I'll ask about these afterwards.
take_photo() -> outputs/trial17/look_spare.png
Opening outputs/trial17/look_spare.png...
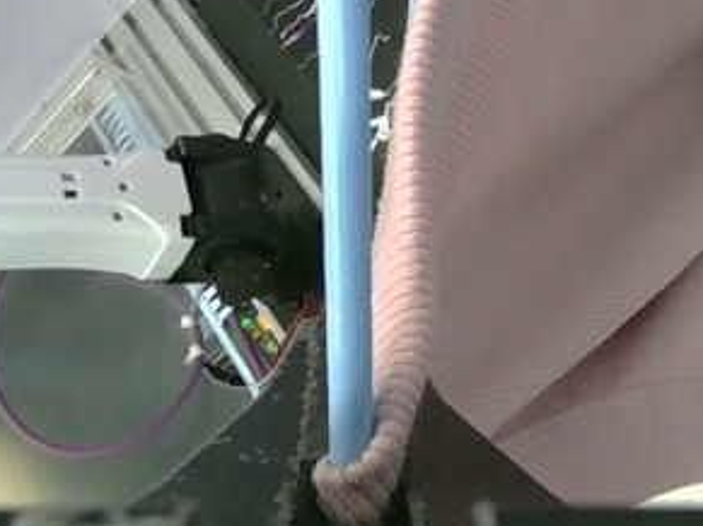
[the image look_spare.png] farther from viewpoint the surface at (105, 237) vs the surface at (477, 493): the surface at (105, 237)
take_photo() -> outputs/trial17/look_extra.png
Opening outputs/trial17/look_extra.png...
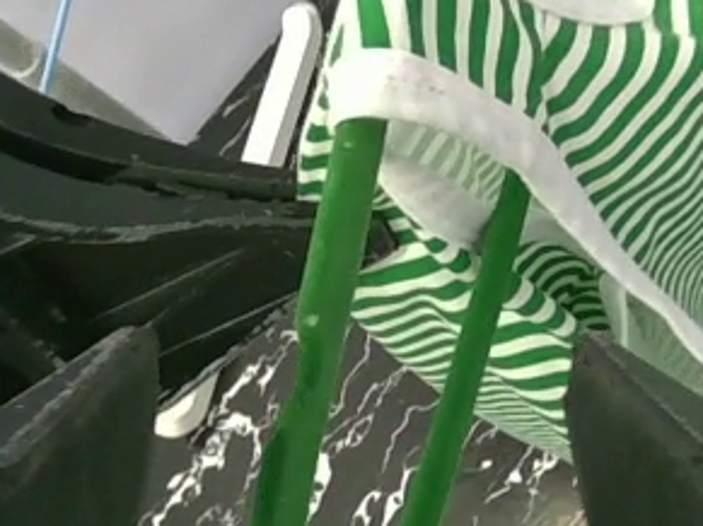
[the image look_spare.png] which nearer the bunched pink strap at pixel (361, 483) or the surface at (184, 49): the bunched pink strap at pixel (361, 483)
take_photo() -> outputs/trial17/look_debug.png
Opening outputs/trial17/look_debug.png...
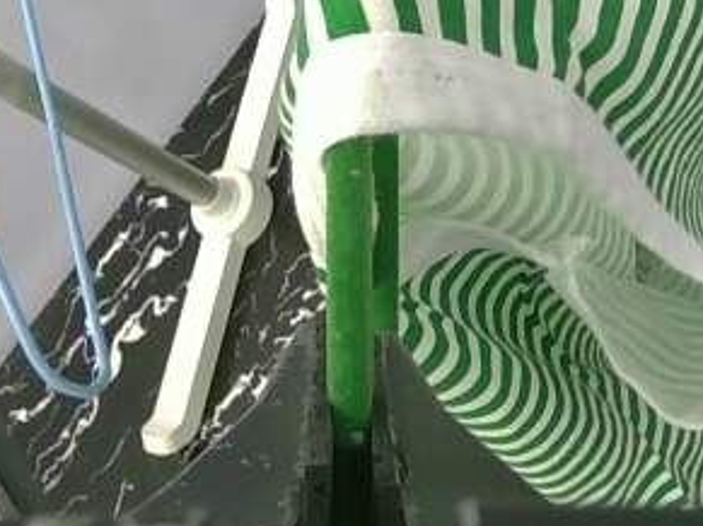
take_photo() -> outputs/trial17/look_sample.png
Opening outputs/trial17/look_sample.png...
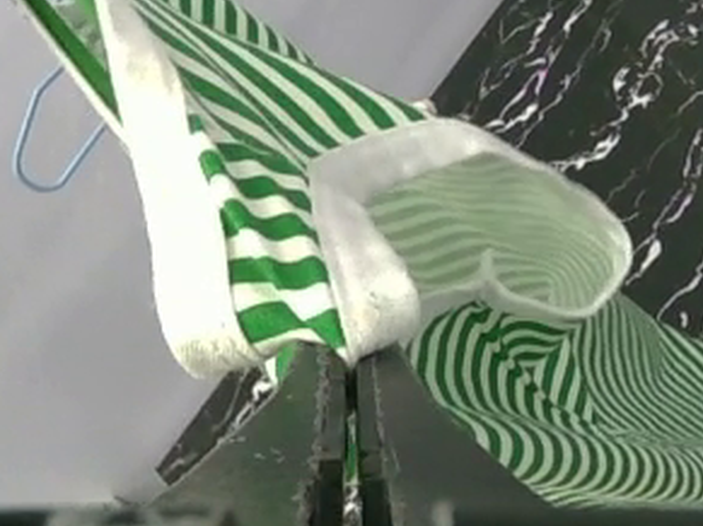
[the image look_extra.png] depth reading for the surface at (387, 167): 197 millimeters
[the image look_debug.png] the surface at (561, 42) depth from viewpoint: 141 millimeters
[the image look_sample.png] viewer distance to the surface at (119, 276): 860 millimeters
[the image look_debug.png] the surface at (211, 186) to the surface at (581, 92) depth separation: 535 millimeters
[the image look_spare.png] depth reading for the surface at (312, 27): 717 millimeters
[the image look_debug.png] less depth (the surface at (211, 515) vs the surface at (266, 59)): the surface at (211, 515)
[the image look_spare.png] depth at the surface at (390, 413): 102 millimeters
